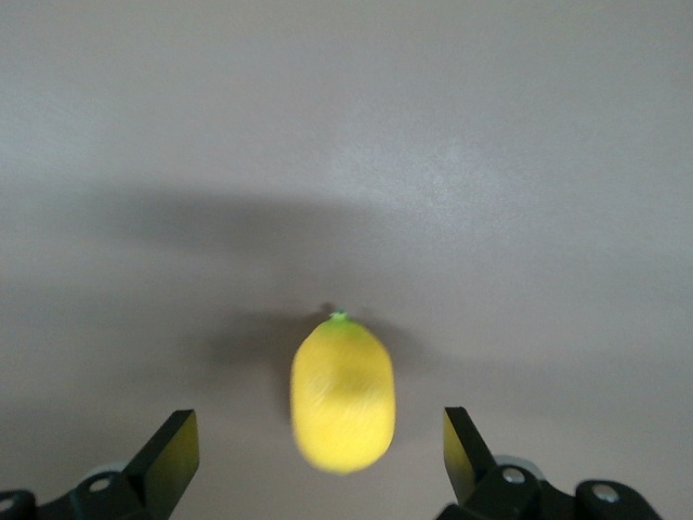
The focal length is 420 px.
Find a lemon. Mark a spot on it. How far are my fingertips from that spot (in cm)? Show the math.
Where the fingertips would meet: at (321, 414), depth: about 16.4 cm
Lemon: at (342, 393), depth: about 22.5 cm
Ahead = object depth - fingertip depth = 22.5 - 16.4 = 6.1 cm
Right of the fingertips: about 0.7 cm
Down from the fingertips: about 1.1 cm
Straight-line distance = sqrt(ahead^2 + right^2 + down^2) = sqrt(6.1^2 + 0.7^2 + 1.1^2) = 6.2 cm
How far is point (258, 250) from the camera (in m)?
0.27
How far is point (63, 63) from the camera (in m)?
0.26
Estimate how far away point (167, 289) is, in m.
0.28
